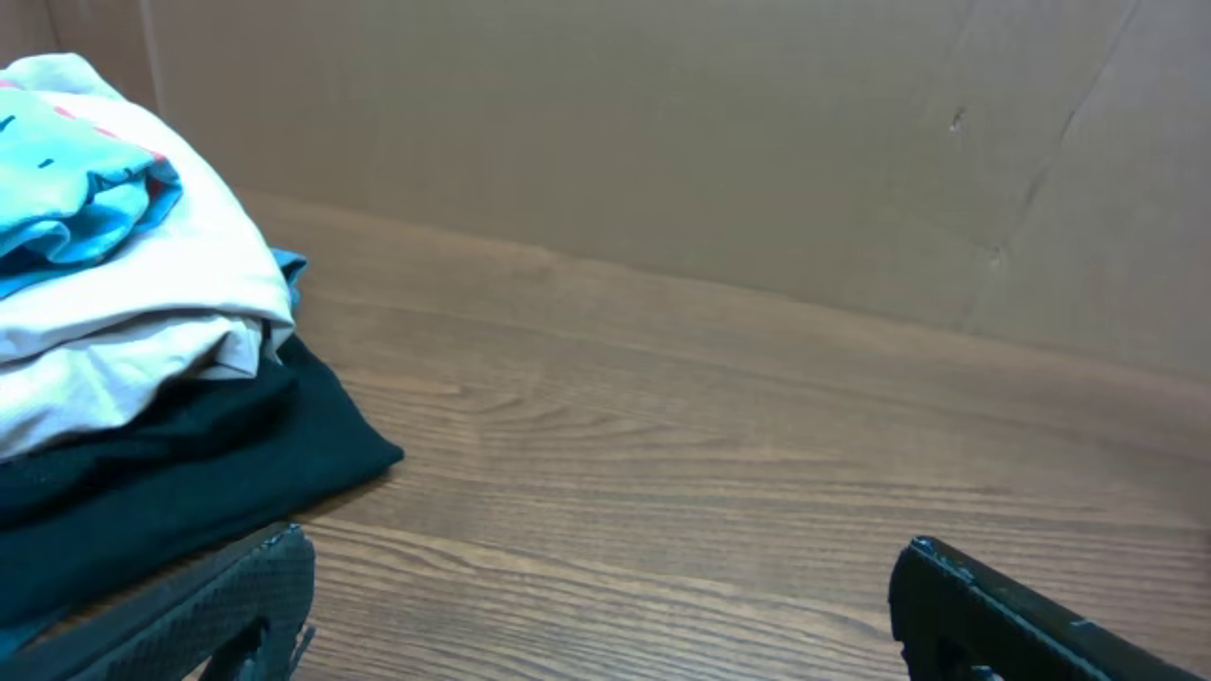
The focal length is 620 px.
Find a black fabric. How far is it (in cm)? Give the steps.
Location: (116, 528)
Endpoints: (150, 424), (204, 546)
Apparent span = √((204 − 150)² + (546 − 424)²) = 133 px
Actual span ≈ 5.5 cm
Distance from the camera = focal length × actual span / apparent span = 620 × 5.5 / 133 = 25.6 cm
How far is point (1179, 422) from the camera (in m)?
0.551
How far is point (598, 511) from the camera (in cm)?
32.8
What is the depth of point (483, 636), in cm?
25.6
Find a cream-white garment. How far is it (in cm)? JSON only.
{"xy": [165, 313], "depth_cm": 24.7}
